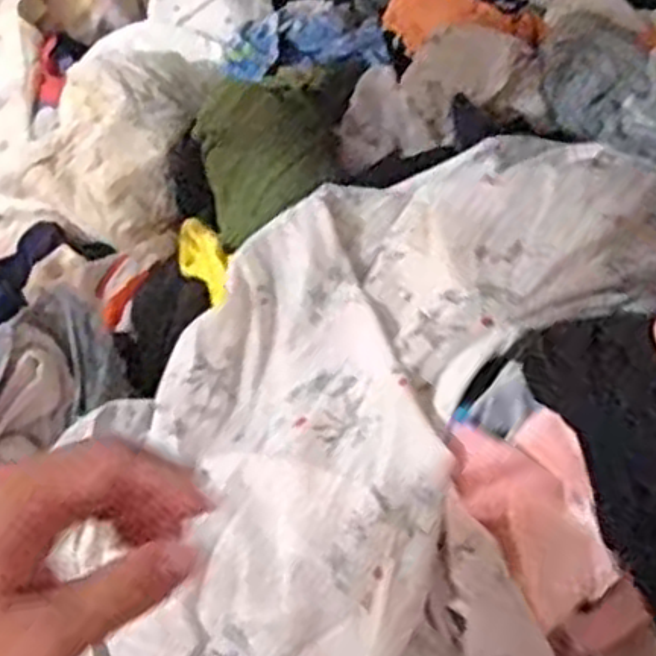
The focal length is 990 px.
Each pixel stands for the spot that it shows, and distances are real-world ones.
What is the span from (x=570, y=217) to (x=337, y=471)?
234 mm

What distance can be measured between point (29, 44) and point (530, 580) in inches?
30.61

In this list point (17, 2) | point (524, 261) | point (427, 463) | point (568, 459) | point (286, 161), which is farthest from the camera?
point (17, 2)

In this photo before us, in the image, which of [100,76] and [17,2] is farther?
[17,2]

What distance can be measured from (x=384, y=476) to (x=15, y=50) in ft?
2.30

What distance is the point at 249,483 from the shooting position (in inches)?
24.38

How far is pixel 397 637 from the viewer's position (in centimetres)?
61.0

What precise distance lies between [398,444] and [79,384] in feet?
0.73

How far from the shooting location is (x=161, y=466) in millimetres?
355

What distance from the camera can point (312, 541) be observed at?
0.60m

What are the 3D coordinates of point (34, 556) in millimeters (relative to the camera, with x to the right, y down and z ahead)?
(-97, 74, 331)

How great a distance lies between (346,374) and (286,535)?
0.345 feet

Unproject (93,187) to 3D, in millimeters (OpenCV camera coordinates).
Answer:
(-216, -129, 892)

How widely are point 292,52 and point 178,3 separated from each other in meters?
0.16

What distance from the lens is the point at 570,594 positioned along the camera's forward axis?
0.58 meters

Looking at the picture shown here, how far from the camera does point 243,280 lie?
2.288 ft

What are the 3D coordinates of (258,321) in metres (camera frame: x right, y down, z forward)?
(-0.048, -0.005, 0.686)

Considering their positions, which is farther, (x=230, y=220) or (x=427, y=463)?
(x=230, y=220)

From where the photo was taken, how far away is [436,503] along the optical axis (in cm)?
58.4

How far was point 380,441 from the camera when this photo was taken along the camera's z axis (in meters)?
0.61

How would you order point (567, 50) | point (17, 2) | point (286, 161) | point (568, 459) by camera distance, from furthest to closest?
point (17, 2) → point (567, 50) → point (286, 161) → point (568, 459)

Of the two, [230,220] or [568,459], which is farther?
[230,220]

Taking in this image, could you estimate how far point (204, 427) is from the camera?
2.158 feet
